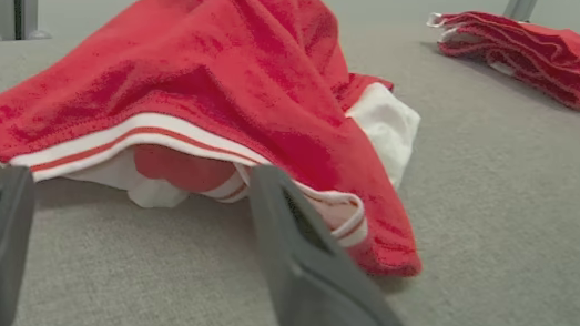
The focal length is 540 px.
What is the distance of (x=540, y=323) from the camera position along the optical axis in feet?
0.90

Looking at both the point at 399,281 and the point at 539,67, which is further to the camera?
the point at 539,67

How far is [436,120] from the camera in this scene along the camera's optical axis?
16.24 inches

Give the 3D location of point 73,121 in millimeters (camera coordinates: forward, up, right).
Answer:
(228, 18, -94)

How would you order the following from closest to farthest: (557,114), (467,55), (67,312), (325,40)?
1. (67,312)
2. (325,40)
3. (557,114)
4. (467,55)

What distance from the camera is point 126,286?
8.41 inches

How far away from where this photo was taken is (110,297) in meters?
0.21

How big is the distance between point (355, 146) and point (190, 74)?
76 mm

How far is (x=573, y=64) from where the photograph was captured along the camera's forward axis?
18.91 inches

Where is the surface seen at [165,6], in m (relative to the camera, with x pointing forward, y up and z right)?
(0.271, 0.081, -0.062)

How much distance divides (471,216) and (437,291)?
67mm

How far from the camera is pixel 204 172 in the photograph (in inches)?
9.08

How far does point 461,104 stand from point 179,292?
0.995 feet

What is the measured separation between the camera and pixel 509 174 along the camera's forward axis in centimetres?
37.3

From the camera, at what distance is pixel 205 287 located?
8.93 inches

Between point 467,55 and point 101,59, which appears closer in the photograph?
point 101,59

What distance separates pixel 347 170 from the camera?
23.8cm

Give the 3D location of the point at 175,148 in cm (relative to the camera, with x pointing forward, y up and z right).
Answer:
(21.3, 0.6, -4.5)

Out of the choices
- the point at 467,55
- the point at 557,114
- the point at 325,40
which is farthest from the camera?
the point at 467,55

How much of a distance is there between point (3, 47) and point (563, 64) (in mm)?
441

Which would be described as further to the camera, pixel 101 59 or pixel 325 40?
pixel 325 40

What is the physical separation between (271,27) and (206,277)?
11.5 cm

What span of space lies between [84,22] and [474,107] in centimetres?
55.3
